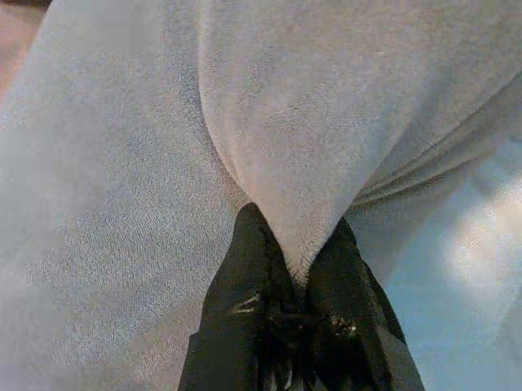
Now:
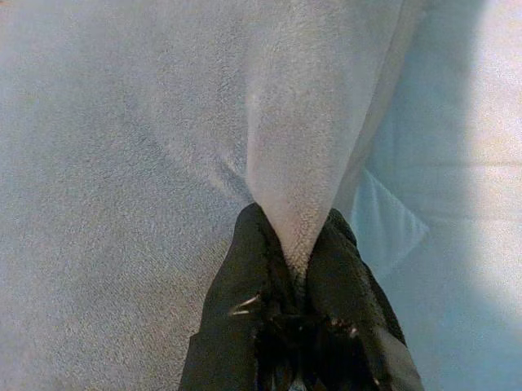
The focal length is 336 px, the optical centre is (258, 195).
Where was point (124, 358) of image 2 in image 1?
out of view
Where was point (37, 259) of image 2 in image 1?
out of view
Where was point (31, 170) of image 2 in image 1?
out of view
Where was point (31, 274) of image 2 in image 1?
out of view
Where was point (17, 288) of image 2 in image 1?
out of view
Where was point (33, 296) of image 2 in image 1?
out of view
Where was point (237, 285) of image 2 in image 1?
on the gripper
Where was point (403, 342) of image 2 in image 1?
on the gripper
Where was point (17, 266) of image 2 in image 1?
out of view
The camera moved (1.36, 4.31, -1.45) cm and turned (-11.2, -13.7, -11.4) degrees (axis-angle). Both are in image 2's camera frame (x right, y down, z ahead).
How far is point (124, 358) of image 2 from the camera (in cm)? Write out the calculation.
Same point in image 1: out of view, so can't triangulate
Depth ≈ 9.3 cm
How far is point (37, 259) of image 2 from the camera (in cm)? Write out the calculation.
Same point in image 1: out of view, so can't triangulate
Depth ≈ 11.4 cm
